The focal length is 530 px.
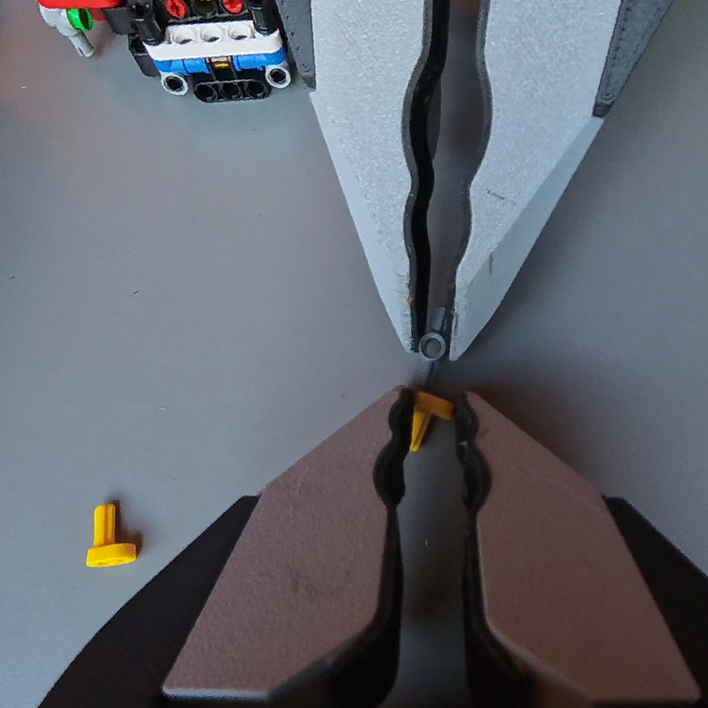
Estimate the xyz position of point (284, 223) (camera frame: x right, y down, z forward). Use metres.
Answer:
(-0.019, -0.038, 0.181)

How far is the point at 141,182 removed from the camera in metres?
0.192

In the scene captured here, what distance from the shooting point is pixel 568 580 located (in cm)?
7.0

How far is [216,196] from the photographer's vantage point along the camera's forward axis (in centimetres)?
18.7

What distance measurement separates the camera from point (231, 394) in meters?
0.162

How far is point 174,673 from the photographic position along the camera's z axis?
0.064 metres

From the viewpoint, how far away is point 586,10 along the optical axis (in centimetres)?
10.6

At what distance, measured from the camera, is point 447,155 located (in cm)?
18.3

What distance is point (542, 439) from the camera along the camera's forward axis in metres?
0.144

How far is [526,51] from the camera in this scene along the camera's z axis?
112 mm
